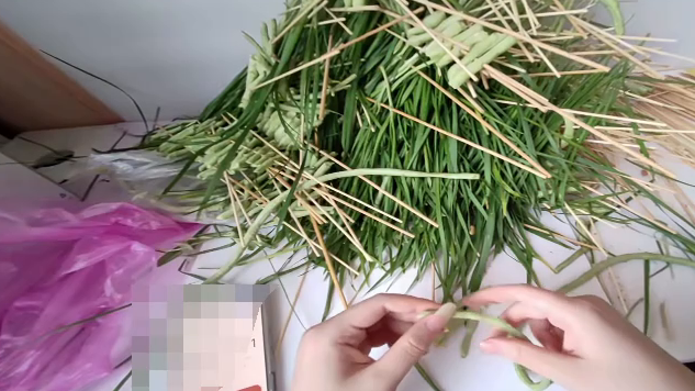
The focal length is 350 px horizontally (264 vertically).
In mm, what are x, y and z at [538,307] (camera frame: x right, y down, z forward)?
(111, 89, 180)

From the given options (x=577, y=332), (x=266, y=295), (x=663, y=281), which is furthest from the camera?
(x=266, y=295)

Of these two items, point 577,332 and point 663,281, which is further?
point 663,281

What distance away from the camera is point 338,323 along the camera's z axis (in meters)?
0.207

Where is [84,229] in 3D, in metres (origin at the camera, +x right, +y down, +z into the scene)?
(-0.235, 0.048, 0.434)

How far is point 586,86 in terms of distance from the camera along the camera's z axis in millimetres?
323

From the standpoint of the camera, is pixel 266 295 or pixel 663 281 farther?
pixel 266 295

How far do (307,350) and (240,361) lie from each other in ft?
0.464

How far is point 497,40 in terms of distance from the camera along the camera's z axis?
0.906 feet

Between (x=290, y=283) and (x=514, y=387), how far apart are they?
0.238 metres

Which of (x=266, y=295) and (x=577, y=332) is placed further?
(x=266, y=295)

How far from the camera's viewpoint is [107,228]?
45.1 cm

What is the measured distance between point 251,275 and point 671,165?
0.505m

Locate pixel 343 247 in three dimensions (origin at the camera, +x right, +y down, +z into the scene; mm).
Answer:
(-2, 73, 382)

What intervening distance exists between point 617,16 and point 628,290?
323mm

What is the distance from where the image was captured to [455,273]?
0.315 m

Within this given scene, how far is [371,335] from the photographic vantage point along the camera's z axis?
0.240 m

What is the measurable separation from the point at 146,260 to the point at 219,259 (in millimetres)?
60

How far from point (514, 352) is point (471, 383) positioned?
91mm

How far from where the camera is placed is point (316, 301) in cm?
35.2

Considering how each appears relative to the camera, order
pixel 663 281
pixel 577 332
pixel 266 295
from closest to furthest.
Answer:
1. pixel 577 332
2. pixel 663 281
3. pixel 266 295

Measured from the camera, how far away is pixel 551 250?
0.301 metres

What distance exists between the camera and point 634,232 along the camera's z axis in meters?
0.287
